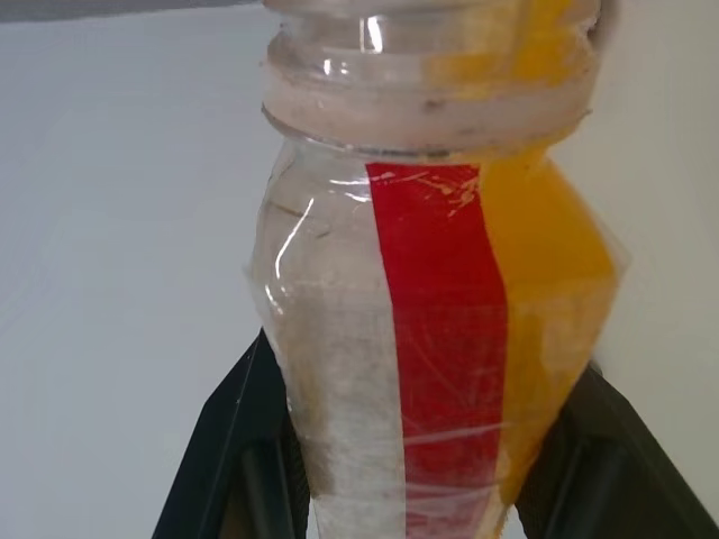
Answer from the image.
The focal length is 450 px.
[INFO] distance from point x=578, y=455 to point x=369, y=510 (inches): 1.3
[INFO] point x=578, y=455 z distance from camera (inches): 2.5
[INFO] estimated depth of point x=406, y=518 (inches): 2.7
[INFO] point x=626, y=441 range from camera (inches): 2.4
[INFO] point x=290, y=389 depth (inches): 2.6
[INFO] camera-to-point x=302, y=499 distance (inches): 2.8
